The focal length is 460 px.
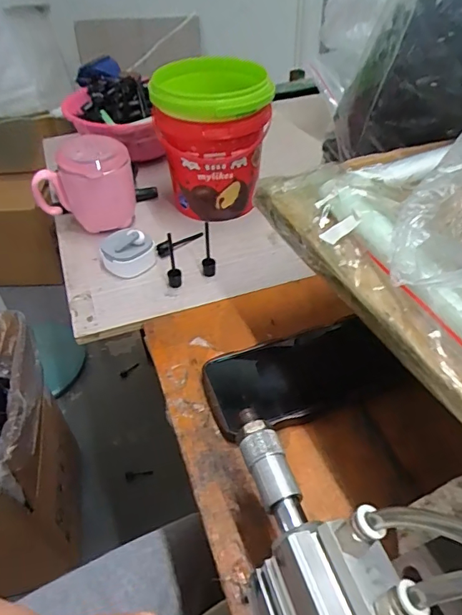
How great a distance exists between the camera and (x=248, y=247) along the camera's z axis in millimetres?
538

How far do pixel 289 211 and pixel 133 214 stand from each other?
0.305m

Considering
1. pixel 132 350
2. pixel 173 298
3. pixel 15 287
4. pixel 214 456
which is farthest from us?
pixel 15 287

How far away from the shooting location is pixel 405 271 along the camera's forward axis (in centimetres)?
22.8

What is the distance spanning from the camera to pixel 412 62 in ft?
1.254

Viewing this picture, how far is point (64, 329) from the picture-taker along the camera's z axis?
4.531 ft

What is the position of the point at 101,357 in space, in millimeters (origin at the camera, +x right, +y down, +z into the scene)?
(-380, 147, 1353)

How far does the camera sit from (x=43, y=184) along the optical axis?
0.599 metres

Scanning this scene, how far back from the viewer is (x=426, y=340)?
230mm

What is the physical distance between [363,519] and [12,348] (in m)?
0.805

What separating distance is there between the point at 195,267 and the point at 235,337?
0.369 ft

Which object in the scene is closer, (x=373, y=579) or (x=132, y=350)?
(x=373, y=579)

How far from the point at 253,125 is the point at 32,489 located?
611 millimetres

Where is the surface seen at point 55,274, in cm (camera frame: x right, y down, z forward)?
(-58.9, -11.0, 154.5)

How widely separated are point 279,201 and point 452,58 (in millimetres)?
188

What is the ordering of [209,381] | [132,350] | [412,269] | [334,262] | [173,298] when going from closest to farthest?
[412,269]
[334,262]
[209,381]
[173,298]
[132,350]

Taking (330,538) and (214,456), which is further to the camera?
(214,456)

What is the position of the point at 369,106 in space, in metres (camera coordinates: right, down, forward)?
(0.130, -0.189, 0.434)

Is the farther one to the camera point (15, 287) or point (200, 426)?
point (15, 287)

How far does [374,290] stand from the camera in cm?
26.3

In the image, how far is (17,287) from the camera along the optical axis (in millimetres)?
1584

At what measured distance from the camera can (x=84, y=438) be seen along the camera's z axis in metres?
1.153

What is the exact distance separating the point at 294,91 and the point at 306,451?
32.25 inches
